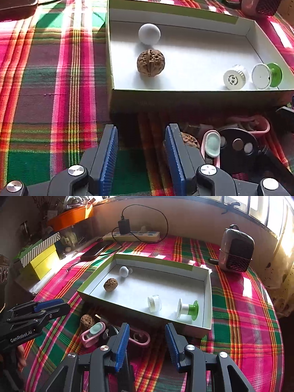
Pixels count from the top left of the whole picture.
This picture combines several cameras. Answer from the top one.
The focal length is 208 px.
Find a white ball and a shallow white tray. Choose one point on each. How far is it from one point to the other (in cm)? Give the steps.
White ball: at (149, 33), depth ≈ 24.0 cm
Shallow white tray: at (194, 100), depth ≈ 18.0 cm
Difference across the image ≈ 8.1 cm
Depth difference = 24.0 − 18.0 = 6.0 cm
Total distance = √(difference across the image² + depth difference²) = √(8.1² + 6.0²) = 10.1 cm
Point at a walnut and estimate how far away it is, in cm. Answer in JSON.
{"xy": [151, 63], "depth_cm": 20.2}
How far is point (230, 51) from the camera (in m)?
0.285
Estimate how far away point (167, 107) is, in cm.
18.3
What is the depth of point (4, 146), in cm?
13.9
